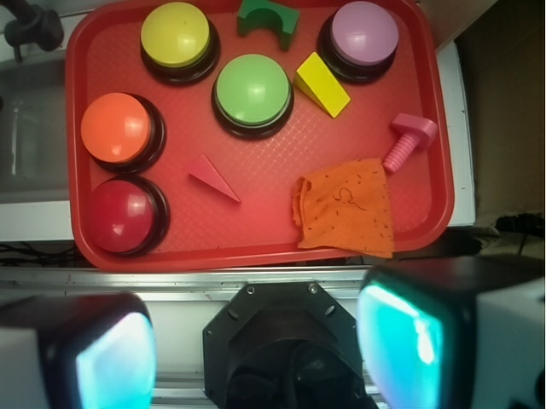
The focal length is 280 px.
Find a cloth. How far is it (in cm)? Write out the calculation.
Position in the image: (345, 207)
Edges: (293, 212), (390, 207)
Size in pixels = √((390 - 293)² + (212 - 207)²) = 97 px
Physical size ≈ 10.2 cm
Distance = focal length · physical size / size in pixels = 280 · 10.2 / 97 = 29.4 cm
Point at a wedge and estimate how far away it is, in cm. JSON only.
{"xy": [214, 178], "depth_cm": 27.6}
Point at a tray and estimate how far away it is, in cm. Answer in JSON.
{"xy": [257, 250], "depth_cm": 29.1}
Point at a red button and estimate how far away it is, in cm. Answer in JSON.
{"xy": [122, 216], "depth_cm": 26.1}
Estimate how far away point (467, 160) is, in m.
0.324
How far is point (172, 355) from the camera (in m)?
0.279
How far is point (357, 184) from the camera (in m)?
0.292
